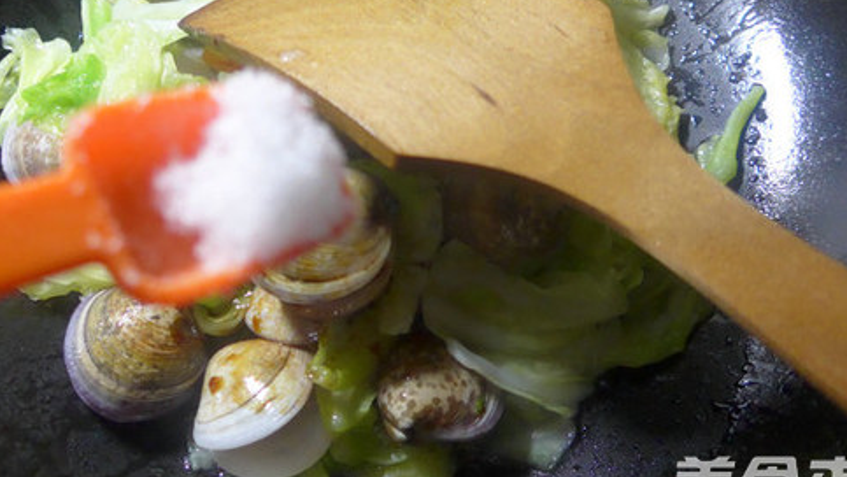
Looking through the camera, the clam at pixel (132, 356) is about 362 mm away.
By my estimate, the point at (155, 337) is 363 mm from the camera.
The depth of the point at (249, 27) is 338 mm.
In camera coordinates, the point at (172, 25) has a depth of 390 mm.
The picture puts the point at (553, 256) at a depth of 379 mm.
